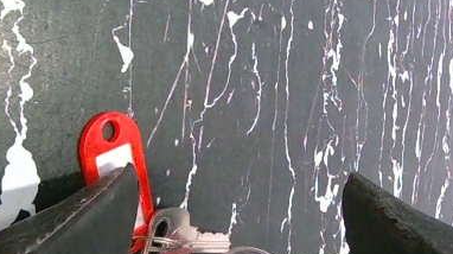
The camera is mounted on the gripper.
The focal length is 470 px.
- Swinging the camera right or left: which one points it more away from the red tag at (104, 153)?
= right
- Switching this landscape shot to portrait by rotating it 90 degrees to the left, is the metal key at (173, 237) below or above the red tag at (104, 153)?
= above
